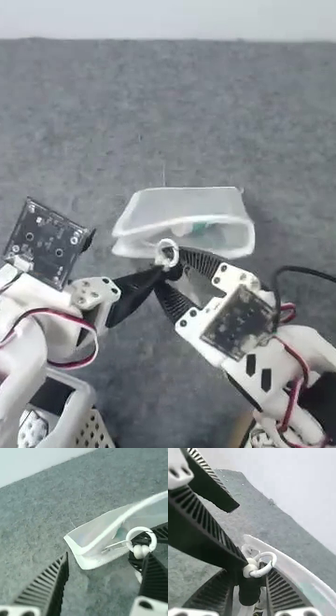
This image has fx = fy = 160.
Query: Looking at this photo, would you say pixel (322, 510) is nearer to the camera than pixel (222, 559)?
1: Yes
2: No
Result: 2: No
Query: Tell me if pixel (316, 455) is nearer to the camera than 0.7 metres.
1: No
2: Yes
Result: 2: Yes
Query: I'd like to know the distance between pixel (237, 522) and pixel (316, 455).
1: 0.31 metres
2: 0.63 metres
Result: 1: 0.31 metres
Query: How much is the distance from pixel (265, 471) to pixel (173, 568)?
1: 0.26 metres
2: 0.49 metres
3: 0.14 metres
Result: 2: 0.49 metres
